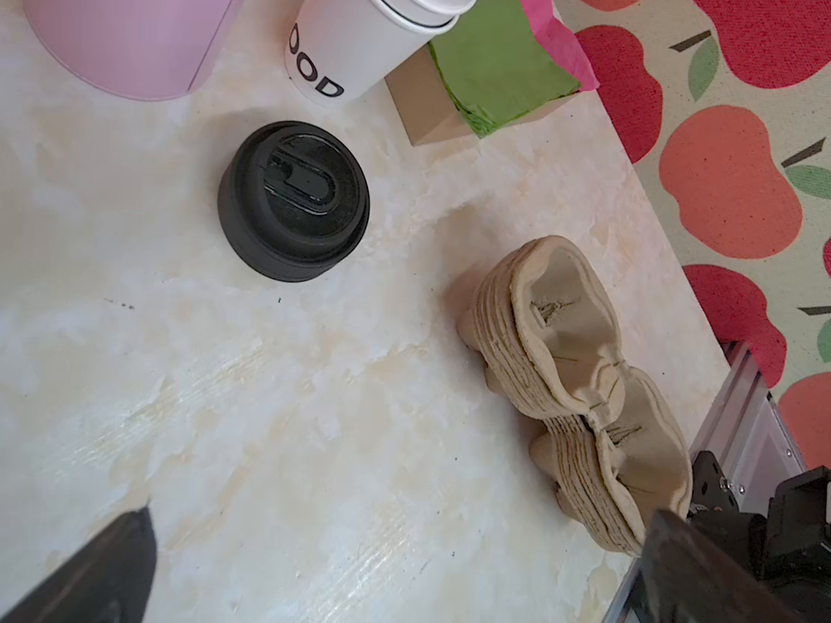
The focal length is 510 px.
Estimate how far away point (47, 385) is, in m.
0.234
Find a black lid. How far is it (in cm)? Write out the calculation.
Location: (295, 186)
Edge pixels: (238, 255), (345, 148)
Size in pixels = √((345 − 238)² + (255 − 148)²) = 151 px
Real size ≈ 8.9 cm
Distance from the camera = focal length × real size / size in pixels = 510 × 8.9 / 151 = 30.1 cm
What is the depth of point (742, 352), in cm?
66.6
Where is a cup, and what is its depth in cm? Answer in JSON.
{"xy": [350, 38], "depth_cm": 31.9}
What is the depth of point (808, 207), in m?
0.586
